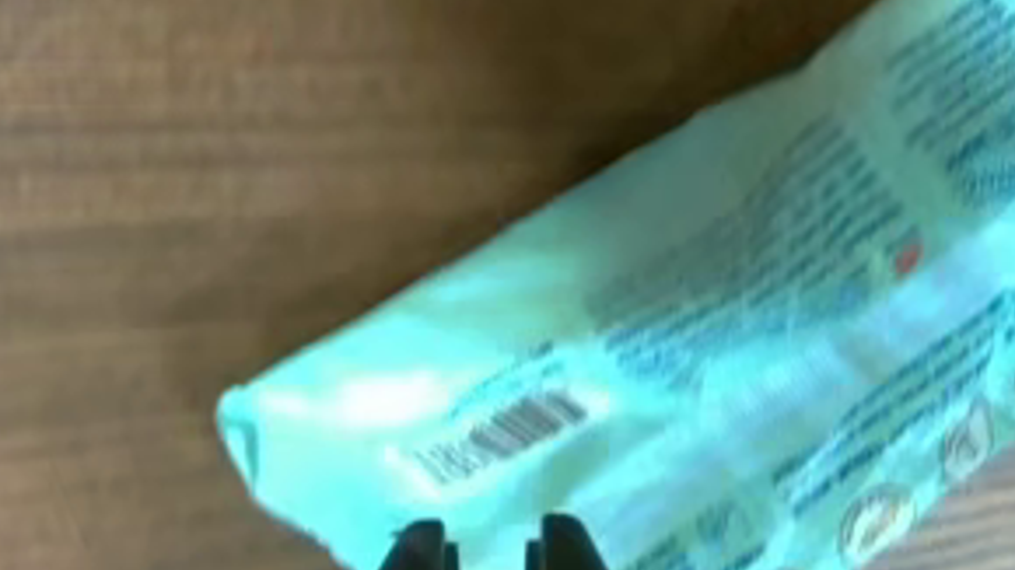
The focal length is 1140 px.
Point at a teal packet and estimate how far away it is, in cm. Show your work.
Position in the image: (757, 337)
Edges: (637, 152), (882, 547)
Span in pixels = sqrt((882 - 637)^2 + (547 - 152)^2) = 465 px
Physical span: about 6.5 cm
Depth = focal length * physical span / span in pixels = 1140 * 6.5 / 465 = 15.9 cm
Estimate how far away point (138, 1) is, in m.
0.133
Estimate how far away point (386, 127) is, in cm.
14.9
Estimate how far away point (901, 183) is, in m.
0.144
